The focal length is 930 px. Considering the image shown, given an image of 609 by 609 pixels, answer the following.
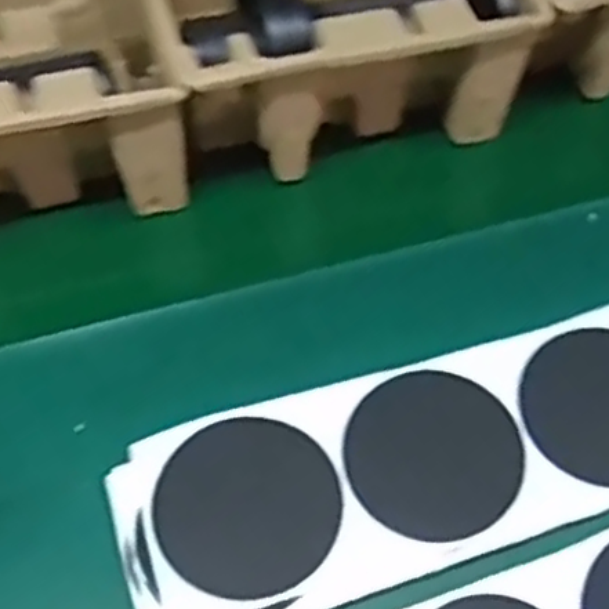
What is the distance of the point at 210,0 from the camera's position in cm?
60.5

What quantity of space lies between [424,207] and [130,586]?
1.100ft

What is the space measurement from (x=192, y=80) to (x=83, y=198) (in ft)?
0.472

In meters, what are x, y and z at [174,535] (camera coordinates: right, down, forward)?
(-0.063, 0.113, 0.460)

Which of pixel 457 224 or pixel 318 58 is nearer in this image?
pixel 318 58

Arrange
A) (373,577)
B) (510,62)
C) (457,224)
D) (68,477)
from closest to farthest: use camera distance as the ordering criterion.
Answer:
(373,577)
(68,477)
(510,62)
(457,224)

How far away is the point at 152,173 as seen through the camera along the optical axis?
0.571 m

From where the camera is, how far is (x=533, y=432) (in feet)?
1.620

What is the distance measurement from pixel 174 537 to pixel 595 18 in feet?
1.360

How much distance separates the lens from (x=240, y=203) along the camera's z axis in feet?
2.097

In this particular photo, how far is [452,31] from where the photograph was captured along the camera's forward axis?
0.540 metres

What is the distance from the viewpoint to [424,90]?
1.987ft

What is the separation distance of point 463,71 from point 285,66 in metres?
0.128

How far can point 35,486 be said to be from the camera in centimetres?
50.0

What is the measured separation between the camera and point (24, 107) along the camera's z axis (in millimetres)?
515

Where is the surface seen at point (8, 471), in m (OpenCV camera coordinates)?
(-0.157, 0.089, 0.504)

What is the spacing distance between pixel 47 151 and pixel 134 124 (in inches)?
2.95

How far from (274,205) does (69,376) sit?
193mm

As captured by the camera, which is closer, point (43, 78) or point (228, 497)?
point (228, 497)

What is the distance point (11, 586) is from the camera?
0.473 meters

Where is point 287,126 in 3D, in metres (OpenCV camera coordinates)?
(-0.010, -0.109, 0.576)

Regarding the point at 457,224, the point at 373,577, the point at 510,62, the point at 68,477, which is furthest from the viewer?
the point at 457,224
